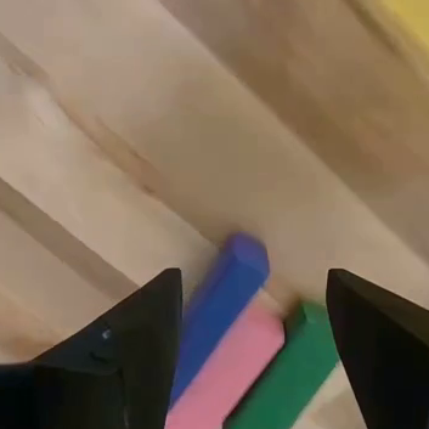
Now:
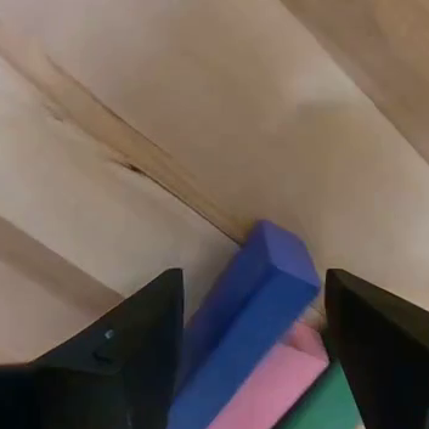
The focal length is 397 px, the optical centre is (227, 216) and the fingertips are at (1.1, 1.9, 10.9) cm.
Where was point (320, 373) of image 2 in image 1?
[278, 350]
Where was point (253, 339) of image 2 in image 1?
[222, 310]
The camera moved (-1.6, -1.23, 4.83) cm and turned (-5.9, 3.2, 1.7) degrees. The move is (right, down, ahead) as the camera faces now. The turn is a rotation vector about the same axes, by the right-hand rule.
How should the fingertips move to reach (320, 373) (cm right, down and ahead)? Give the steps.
Same point in image 1: (278, 350)
Lens distortion: small
With the camera's turn undone = (278, 350) rotated by (5.9, -3.2, -1.7) degrees = (258, 304)
Disparity in y = 304 - 373 = -69 px
Pixels from centre = 304 - 216 = 88 px
Depth = (focal length × move down - pixels from centre × move ahead) / disparity = (397 × (-1.23) - 88 × 4.83) / (-69) = (-488.31 - 425.04) / (-69) = -913.35 / (-69) = 13.2 cm
Right of the camera = (x - centre x) × depth / focal length = (320 - 227) × 13.2 / 397 = 3.1 cm
Down from the camera = (y - centre y) × depth / focal length = (373 - 216) × 13.2 / 397 = 5.2 cm
From the fingertips = (right, down, depth) - fingertips = (3.1, 5.2, 13.2) - (1.1, 1.9, 10.9) = (2.0, 3.3, 2.3) cm
Between the fingers? no
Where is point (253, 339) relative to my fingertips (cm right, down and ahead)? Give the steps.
Same point in image 1: (222, 310)
Lens distortion: small
With the camera's turn undone = (222, 310) rotated by (5.9, -3.2, -1.7) degrees = (202, 268)
Disparity in y = 268 - 339 = -71 px
Pixels from centre = 268 - 216 = 52 px
Depth = (focal length × move down - pixels from centre × move ahead) / disparity = (397 × (-1.23) - 52 × 4.83) / (-71) = (-488.31 - 251.16) / (-71) = -739.47 / (-71) = 10.4 cm
Right of the camera = (x - centre x) × depth / focal length = (253 - 227) × 10.4 / 397 = 0.7 cm
Down from the camera = (y - centre y) × depth / focal length = (339 - 216) × 10.4 / 397 = 3.2 cm
From the fingertips = (right, down, depth) - fingertips = (0.7, 3.2, 10.4) - (1.1, 1.9, 10.9) = (-0.4, 1.3, -0.5) cm
Between the fingers? maybe
